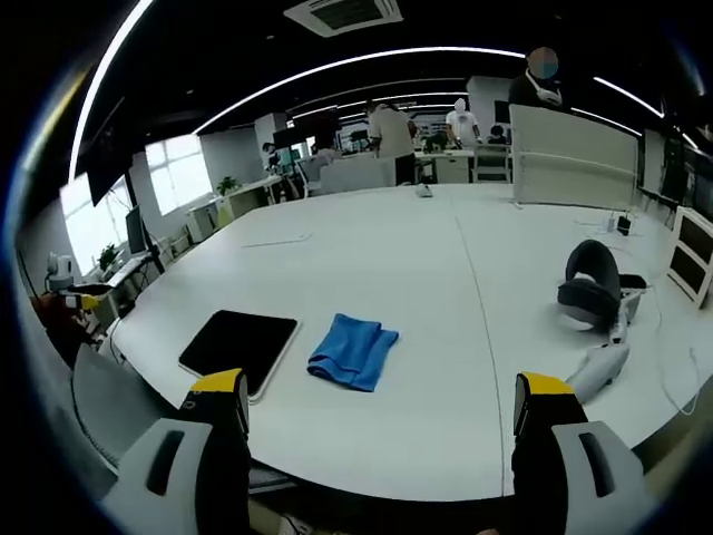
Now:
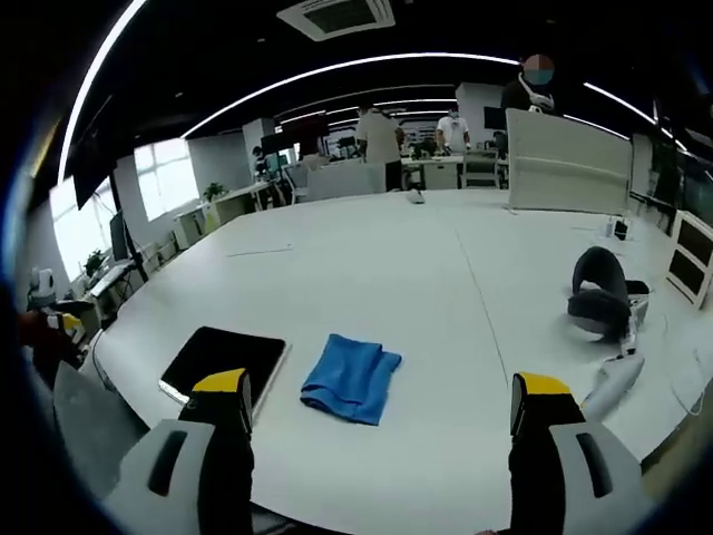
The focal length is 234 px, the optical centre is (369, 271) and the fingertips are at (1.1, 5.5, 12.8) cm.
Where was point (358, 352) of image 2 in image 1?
[359, 329]
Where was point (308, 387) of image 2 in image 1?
[314, 357]
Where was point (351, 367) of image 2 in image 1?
[353, 342]
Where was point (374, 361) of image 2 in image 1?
[374, 337]
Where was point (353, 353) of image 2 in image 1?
[356, 330]
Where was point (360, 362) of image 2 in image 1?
[361, 338]
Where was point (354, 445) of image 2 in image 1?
[352, 409]
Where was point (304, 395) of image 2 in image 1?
[311, 364]
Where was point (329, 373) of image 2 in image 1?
[333, 347]
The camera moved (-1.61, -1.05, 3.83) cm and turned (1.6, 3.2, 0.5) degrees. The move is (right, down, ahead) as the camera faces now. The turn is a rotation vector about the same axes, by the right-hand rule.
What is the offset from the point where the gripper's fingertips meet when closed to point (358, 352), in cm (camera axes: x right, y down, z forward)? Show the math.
In image 1: (359, 329)
Lens distortion: too large to triangulate
Depth ~ 27.2 cm
Right of the camera ~ -1.4 cm
Down from the camera ~ 9.9 cm
Offset = (right, down, depth) - fingertips = (-1.4, 9.9, 27.2) - (1.1, 5.5, 12.8) = (-2.5, 4.4, 14.4) cm
Between the fingers? no
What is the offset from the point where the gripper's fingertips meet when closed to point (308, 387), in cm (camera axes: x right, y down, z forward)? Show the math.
In image 1: (314, 357)
Lens distortion: too large to triangulate
Depth ~ 23.3 cm
Right of the camera ~ -6.9 cm
Down from the camera ~ 13.0 cm
Offset = (right, down, depth) - fingertips = (-6.9, 13.0, 23.3) - (1.1, 5.5, 12.8) = (-8.0, 7.5, 10.5) cm
Between the fingers? no
